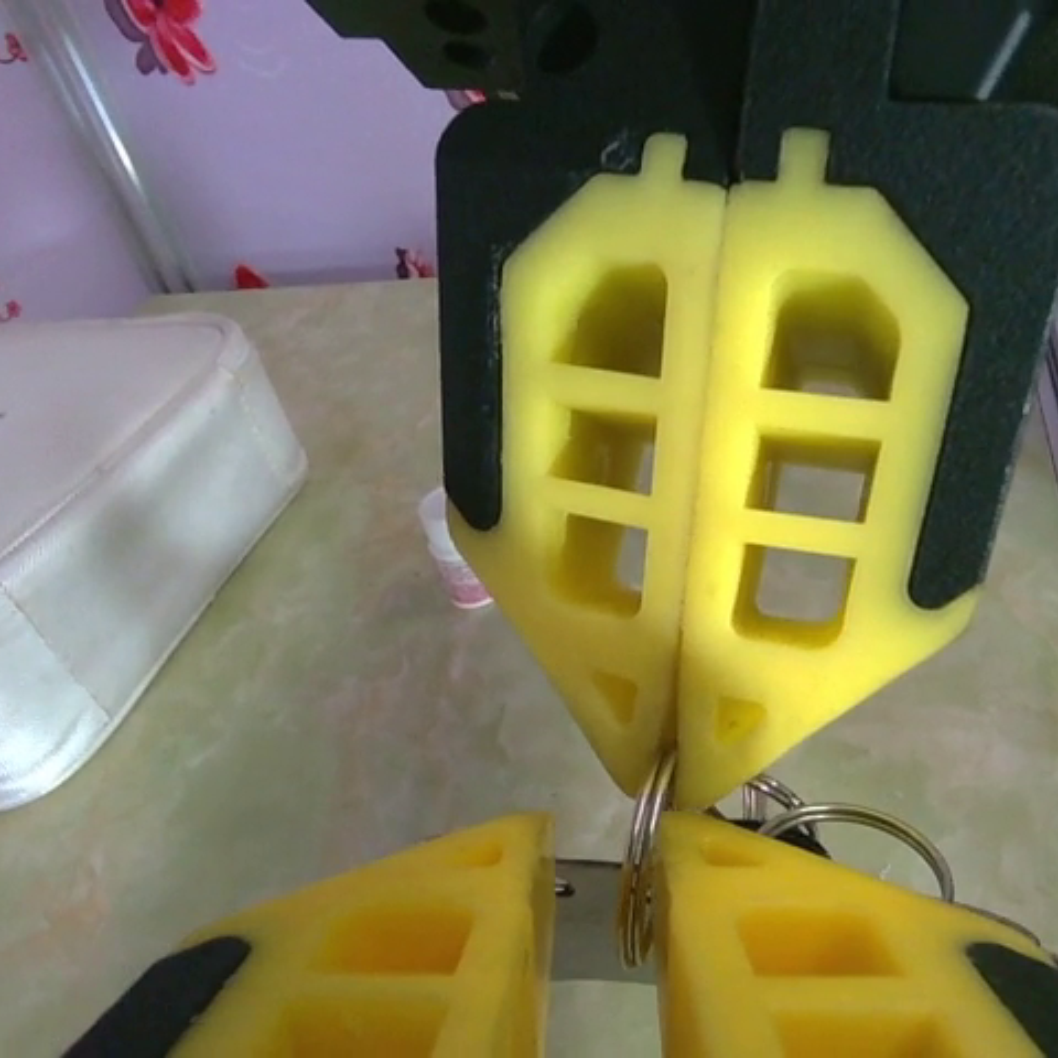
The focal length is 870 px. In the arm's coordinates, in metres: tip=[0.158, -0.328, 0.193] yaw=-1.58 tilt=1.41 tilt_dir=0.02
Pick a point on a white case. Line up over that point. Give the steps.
White case: at (89, 472)
Going straight down, the gripper lands at: (600, 799)
Error right in the image ~ -0.237 m
Error up in the image ~ 0.238 m
Image right, in the arm's axes = (cos(yaw), sin(yaw)) = (cos(-1.58), sin(-1.58)) = (-0.009, -1.000)
Image up, in the arm's axes = (-sin(yaw), cos(yaw)) = (1.000, -0.009)
Move = error right * image right + error up * image up = -0.237 * (-0.009, -1.000) + 0.238 * (1.000, -0.009) = (0.240, 0.235) m
New position = tip + move = (0.158, -0.328) + (0.240, 0.235) = (0.398, -0.093) m
Length of the move = sqrt(0.240**2 + 0.235**2) = 0.336 m
Already lined up (within 0.02 m)? 0.336 >= 0.02, so no
